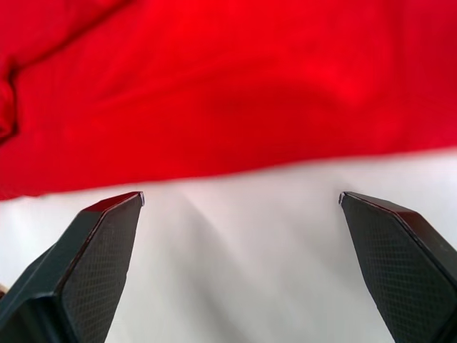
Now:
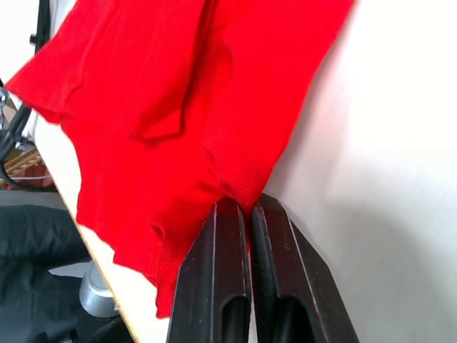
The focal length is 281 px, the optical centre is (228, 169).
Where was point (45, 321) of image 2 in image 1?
out of view
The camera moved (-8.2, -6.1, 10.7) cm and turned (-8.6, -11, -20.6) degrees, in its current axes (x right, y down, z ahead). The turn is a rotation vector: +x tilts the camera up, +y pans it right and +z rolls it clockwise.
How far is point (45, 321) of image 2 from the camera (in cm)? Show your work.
In image 1: out of view, so can't triangulate
Depth by eye ≈ 51.1 cm
